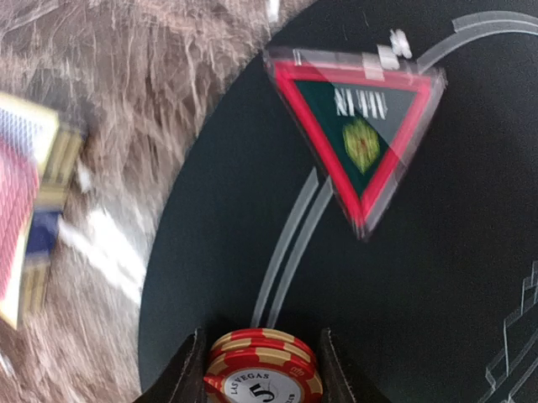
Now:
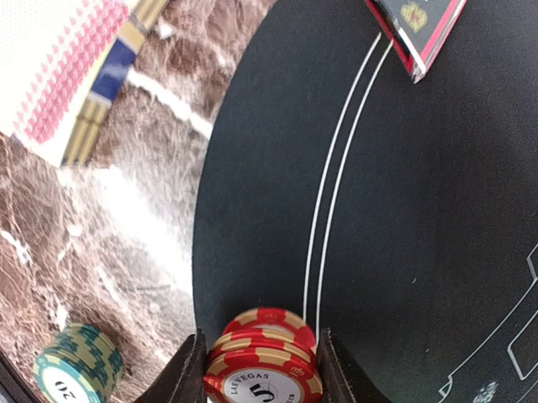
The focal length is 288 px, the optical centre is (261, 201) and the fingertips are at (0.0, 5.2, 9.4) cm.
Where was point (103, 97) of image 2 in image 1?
[41, 253]
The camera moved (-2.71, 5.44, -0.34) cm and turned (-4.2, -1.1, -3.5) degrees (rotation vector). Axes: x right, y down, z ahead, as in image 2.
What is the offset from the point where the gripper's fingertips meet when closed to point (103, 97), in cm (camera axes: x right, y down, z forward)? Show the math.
Same point in image 1: (41, 253)
Lens distortion: too large to triangulate
Estimated depth ≈ 10.2 cm
Right of the camera ≈ -6.5 cm
Down from the camera ≈ -4.3 cm
From the fingertips = (right, down, depth) - fingertips = (-6.5, -4.3, 10.2) - (0.0, 5.2, 9.4) = (-6.5, -9.5, 0.8) cm
Between the fingers? no
